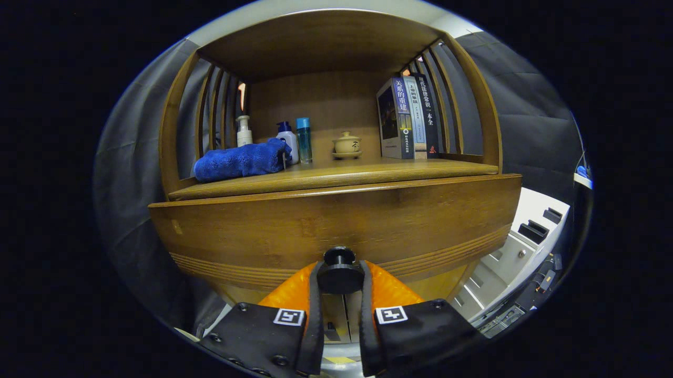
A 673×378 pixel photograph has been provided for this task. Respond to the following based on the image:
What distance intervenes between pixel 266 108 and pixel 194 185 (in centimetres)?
39.4

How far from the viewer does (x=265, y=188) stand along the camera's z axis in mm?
183

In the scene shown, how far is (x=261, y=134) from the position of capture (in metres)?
0.499

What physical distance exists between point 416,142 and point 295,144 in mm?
319

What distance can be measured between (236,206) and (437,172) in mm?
231

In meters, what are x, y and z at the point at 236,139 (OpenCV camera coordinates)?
(-0.310, -0.190, 0.413)

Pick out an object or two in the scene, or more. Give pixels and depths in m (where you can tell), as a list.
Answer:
- wooden countertop shelf (336, 176): 0.187 m
- clear blue bottle (304, 139)
- white pump bottle (243, 133): 0.407 m
- rolled blue fluffy towel (242, 163): 0.247 m
- saucer (347, 155): 0.456 m
- small round black knob (339, 271): 0.115 m

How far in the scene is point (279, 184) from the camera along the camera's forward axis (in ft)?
0.599

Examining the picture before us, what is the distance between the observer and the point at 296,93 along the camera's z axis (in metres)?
0.467

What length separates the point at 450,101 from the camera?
0.261m

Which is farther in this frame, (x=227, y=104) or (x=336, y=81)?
(x=336, y=81)

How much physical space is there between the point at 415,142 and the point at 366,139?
20.4 cm

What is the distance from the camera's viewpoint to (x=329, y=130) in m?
0.515

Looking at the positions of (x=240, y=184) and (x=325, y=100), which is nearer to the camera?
(x=240, y=184)

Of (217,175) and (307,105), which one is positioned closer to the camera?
(217,175)

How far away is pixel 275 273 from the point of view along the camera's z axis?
165 millimetres

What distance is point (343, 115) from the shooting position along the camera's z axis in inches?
19.79

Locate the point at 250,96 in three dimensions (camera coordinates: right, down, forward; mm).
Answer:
(-327, -409, 447)
